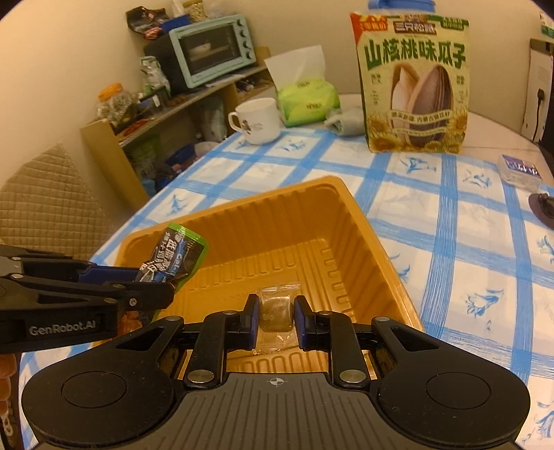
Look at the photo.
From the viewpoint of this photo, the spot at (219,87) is 94 centimeters away.
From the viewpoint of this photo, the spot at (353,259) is 23 centimeters away.
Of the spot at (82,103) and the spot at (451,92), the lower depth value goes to the spot at (451,92).
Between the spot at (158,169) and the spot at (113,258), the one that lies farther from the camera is the spot at (158,169).
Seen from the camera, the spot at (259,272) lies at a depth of 29 centimeters.
